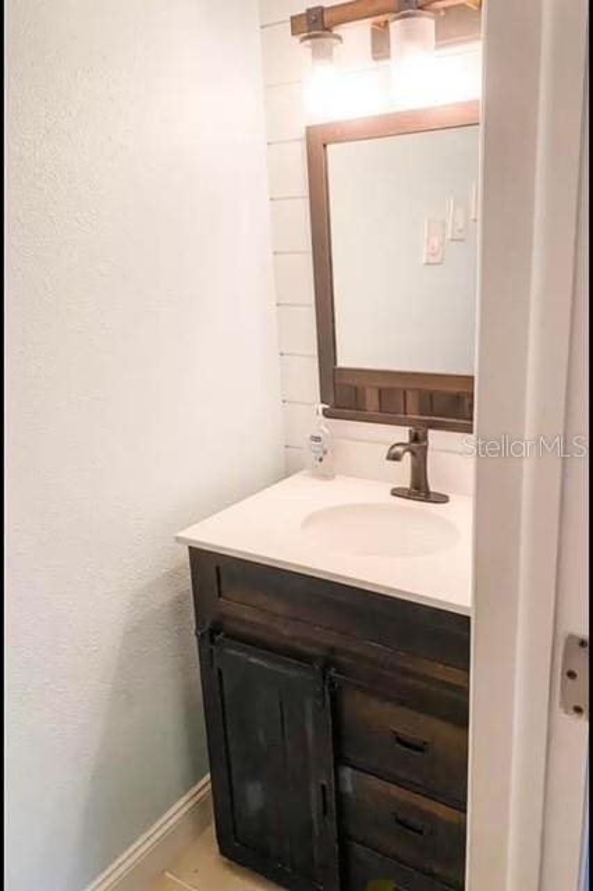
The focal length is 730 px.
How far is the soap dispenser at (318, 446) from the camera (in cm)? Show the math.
Edges: (317, 404), (324, 479)
True span ≈ 20.1 cm
Span in pixels = √((324 − 317)² + (479 − 404)²) = 75 px
Depth = focal length × true span / span in pixels = 730 × 20.1 / 75 = 195.6 cm
